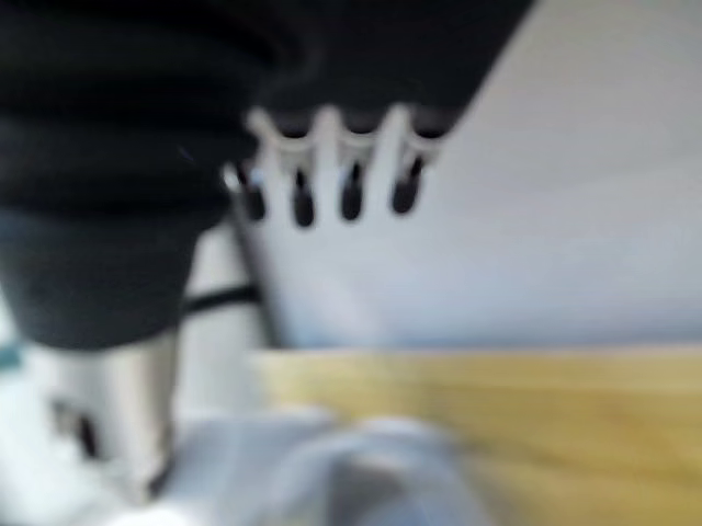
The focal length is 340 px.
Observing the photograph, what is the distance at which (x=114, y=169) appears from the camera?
60 mm

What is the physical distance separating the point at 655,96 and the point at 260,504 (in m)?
0.349

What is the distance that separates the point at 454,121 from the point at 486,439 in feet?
0.857

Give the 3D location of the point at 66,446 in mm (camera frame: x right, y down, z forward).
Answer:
(-96, 60, 124)

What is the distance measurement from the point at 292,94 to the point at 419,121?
35 mm

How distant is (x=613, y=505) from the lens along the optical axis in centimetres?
21.9

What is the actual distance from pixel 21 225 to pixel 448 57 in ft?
0.289

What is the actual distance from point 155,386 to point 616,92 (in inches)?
11.95

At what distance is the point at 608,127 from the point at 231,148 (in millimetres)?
265

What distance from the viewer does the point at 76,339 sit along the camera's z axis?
3.61 inches

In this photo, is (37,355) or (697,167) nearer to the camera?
(37,355)

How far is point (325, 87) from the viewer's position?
0.075 m

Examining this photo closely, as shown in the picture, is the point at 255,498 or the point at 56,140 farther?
the point at 255,498

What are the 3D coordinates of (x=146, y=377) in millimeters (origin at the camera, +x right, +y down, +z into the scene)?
(-62, 32, 115)

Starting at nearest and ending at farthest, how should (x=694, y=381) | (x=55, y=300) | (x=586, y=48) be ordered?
(x=55, y=300)
(x=694, y=381)
(x=586, y=48)

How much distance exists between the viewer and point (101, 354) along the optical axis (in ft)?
0.330

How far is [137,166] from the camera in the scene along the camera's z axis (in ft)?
0.200

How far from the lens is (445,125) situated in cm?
9.1

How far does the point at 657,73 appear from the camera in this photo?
0.672 feet

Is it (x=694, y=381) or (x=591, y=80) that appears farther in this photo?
(x=591, y=80)

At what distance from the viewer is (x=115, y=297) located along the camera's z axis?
0.275 ft

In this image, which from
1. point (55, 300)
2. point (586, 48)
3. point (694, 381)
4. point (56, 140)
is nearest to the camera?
point (56, 140)

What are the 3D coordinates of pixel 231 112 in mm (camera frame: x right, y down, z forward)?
(-19, -31, 63)
